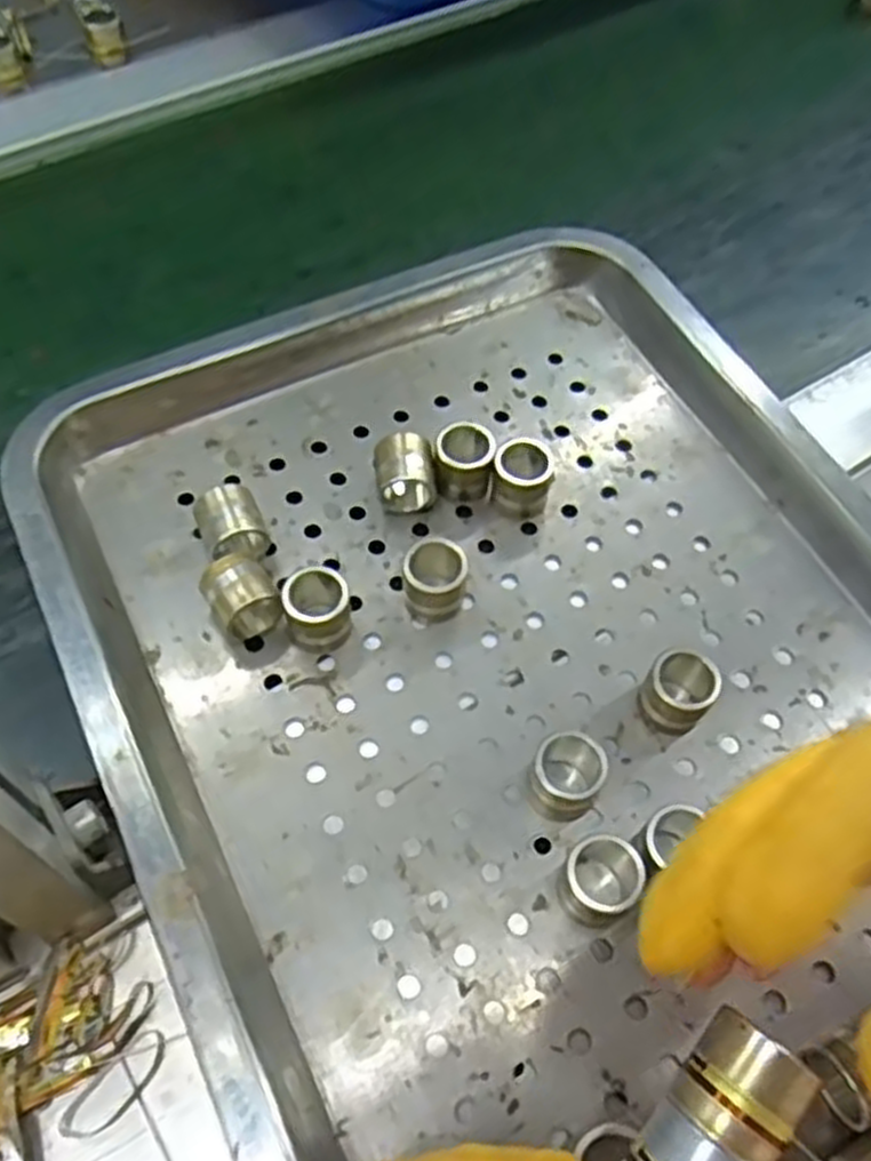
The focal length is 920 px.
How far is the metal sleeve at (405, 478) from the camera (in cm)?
31.4
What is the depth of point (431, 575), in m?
0.282
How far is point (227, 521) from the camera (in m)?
0.294
